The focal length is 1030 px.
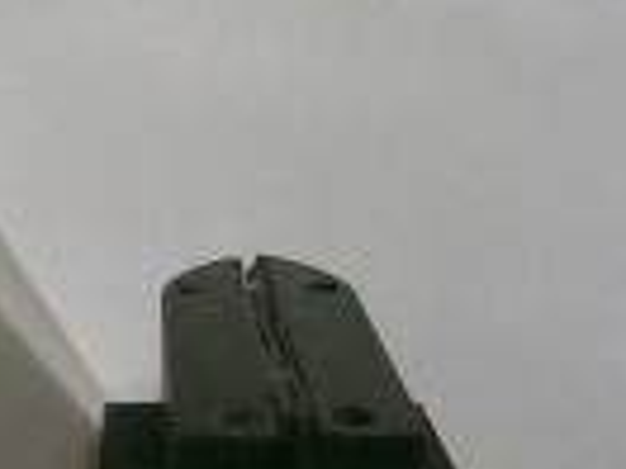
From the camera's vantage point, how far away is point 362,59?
0.504 ft

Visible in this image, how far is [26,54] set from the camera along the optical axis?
0.158 meters

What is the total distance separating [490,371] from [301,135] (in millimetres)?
43

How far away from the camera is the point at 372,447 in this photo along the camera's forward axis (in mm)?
79

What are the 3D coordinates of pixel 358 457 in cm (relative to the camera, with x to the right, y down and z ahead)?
(0.3, 1.7, 7.9)

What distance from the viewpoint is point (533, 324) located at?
0.428ft

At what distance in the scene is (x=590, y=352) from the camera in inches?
5.04

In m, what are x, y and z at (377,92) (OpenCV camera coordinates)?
(0.008, -0.020, 0.150)

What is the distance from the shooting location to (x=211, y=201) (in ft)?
0.467

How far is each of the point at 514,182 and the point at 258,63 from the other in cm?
4.1

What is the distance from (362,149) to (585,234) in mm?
31

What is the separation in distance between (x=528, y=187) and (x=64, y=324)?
0.064m

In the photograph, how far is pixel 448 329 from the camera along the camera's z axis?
131 mm

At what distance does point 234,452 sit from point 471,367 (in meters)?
0.055

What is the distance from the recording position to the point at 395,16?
0.157 metres

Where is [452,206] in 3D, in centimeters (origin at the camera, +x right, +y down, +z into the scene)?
(1.8, -0.4, 14.0)

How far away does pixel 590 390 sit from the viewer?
0.126 metres
